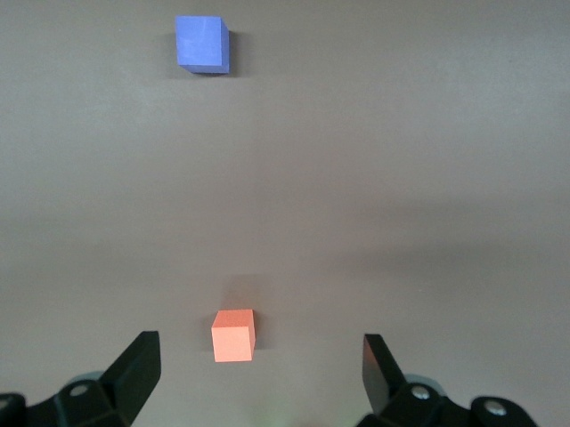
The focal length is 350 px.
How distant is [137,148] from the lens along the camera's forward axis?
0.543 metres

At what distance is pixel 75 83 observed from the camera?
0.521 meters

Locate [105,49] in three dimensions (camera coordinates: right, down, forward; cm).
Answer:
(-27.2, -24.8, 51.0)

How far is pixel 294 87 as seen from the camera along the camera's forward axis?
0.521 meters

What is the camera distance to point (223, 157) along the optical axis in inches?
21.46

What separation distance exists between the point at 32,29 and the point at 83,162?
20.0 cm

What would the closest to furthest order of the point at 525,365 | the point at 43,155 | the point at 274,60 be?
1. the point at 274,60
2. the point at 43,155
3. the point at 525,365

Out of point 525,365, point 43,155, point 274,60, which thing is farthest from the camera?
point 525,365

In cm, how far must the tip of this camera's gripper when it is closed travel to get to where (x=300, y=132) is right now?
41.7

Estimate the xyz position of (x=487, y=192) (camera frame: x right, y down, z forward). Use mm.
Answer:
(325, -36, 555)

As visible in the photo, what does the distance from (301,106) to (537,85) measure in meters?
0.359

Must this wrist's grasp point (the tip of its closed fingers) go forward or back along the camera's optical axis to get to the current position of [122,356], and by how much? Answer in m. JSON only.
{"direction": "back", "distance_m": 0.036}

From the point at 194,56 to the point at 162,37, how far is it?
0.092m

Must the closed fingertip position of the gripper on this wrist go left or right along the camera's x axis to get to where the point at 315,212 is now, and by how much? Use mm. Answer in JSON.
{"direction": "right", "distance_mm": 57}

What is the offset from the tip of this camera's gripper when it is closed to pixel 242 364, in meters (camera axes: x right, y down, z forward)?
(-0.071, 0.214, 0.465)

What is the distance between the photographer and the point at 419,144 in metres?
0.538

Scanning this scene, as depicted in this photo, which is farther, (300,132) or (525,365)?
(525,365)

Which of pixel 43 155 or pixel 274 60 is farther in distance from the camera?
pixel 43 155

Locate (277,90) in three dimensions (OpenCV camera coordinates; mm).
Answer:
(-15, -189, 522)

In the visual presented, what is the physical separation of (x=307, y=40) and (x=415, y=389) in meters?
0.507

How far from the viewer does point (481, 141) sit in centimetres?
53.7

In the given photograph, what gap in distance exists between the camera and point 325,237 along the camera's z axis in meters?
0.573

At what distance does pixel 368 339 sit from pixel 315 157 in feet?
1.379

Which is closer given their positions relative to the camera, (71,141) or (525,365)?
(71,141)

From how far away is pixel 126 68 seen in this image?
516 mm

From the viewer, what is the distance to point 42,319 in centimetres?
61.1

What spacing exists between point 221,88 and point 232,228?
0.721 feet
